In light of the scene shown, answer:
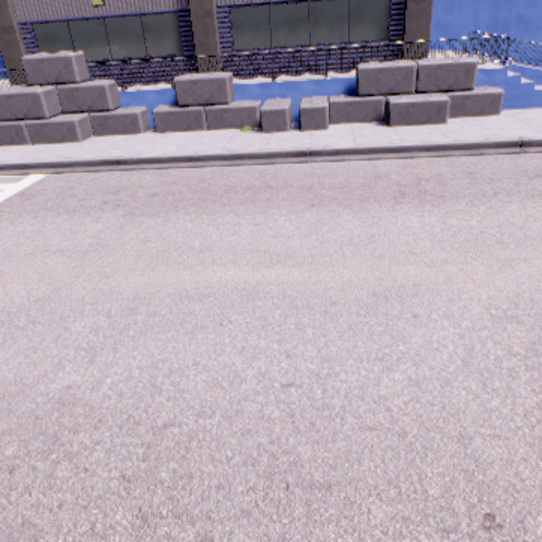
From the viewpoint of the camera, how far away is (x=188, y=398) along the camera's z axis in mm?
5407

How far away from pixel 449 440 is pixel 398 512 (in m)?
1.02

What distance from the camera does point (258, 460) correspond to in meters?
4.53

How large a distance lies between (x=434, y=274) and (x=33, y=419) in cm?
603

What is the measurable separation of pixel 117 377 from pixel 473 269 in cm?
565

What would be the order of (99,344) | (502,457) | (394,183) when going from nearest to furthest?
1. (502,457)
2. (99,344)
3. (394,183)

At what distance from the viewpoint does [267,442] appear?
4.73m

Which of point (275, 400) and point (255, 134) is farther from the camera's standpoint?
point (255, 134)

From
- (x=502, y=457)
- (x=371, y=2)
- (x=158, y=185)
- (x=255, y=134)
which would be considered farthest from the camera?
(x=371, y=2)

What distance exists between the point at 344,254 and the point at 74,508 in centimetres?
590

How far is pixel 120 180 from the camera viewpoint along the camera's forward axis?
14.0m

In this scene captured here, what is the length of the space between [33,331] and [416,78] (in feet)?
49.6

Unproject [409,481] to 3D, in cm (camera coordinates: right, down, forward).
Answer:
(125, 191, 419)

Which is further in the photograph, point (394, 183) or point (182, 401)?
point (394, 183)

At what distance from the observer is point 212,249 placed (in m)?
9.17

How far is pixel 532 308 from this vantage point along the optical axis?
660 centimetres

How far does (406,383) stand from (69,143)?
54.5 feet

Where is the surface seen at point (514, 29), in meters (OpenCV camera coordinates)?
(12.49, -12.26, 25.72)

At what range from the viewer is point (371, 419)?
4.91 m

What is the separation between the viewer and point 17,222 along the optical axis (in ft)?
37.2

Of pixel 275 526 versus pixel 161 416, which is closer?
pixel 275 526

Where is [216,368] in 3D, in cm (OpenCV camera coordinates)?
(-67, 123, 587)

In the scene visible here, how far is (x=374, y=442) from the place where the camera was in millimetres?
4631
